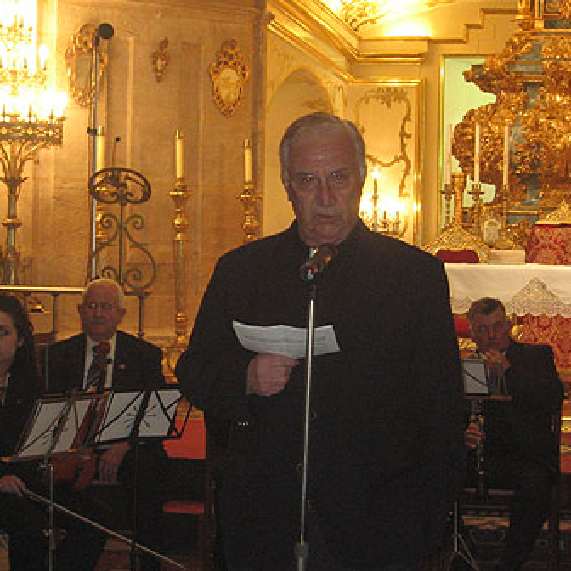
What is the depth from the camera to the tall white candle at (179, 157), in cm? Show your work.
Opposite edges: (179, 130), (179, 186)
True span across the view ≈ 38.6 cm
Span in the image = 186 − 130 = 56 px
Focal length ≈ 1440 px
Distance from the camera = focal length × true span ÷ span in the image = 1440 × 38.6 ÷ 56 = 992.6 cm
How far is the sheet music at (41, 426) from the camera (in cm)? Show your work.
Opposite edges: (58, 398), (31, 461)
True span across the view ≈ 24.1 cm
Span in the image = √((58 − 31)² + (461 − 398)²) = 69 px
Distance from the camera = focal length × true span ÷ span in the image = 1440 × 24.1 ÷ 69 = 503.0 cm
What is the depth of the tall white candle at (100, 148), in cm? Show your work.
Opposite edges: (100, 125), (99, 170)
True span across the view ≈ 34.0 cm
Span in the image = √((100 − 99)² + (170 − 125)²) = 45 px
Distance from the camera = focal length × true span ÷ span in the image = 1440 × 34.0 ÷ 45 = 1088.0 cm
